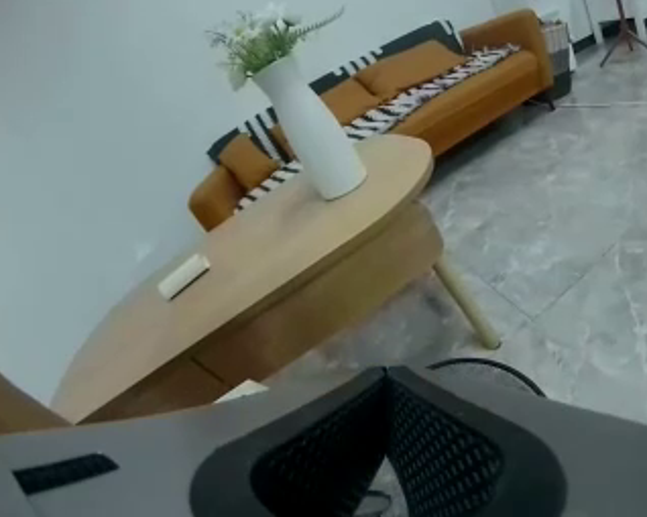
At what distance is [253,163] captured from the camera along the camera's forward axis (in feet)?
4.560

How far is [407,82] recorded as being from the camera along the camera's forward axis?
1.268 metres

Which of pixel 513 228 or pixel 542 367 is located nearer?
pixel 542 367

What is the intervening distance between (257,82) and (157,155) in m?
1.443

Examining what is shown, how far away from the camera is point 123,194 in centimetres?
164.7

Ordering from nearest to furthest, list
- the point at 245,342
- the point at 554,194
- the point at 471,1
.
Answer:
the point at 245,342
the point at 554,194
the point at 471,1

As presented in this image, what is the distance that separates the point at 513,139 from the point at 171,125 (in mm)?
1771

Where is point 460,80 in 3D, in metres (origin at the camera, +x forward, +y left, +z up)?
(1.091, -0.564, 0.759)

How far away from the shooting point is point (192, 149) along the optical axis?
5.318 ft

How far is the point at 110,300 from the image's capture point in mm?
1668

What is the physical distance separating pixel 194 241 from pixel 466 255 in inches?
60.92

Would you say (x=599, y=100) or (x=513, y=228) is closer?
(x=513, y=228)

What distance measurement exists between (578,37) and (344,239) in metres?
2.953

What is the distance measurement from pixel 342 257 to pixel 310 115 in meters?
0.233

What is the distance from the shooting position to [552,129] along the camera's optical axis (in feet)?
3.588

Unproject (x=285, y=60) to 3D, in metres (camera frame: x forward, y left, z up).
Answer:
(0.412, 0.067, 0.293)

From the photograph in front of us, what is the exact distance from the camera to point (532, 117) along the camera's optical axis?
1283mm

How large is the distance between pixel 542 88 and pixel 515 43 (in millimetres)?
259

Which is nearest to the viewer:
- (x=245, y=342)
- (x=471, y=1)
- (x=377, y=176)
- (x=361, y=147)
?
(x=245, y=342)

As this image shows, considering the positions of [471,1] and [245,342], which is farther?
[471,1]

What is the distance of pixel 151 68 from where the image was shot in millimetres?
1397

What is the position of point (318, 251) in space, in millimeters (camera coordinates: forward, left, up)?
(412, 7, 9)

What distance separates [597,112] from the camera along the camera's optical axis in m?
0.977
